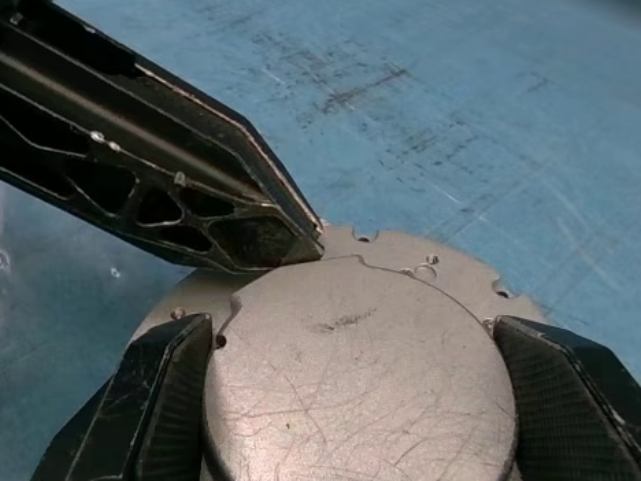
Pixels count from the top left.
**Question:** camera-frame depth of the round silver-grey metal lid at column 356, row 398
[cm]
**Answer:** 9 centimetres

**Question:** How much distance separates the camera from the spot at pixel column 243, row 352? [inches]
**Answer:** 4 inches

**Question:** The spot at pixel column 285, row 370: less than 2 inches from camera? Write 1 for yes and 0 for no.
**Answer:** 0

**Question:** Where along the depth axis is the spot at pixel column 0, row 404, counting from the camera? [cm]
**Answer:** 13 centimetres

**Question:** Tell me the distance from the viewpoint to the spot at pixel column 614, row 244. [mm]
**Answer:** 196 millimetres

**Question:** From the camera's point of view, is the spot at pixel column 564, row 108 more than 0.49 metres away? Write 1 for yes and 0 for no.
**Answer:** 0

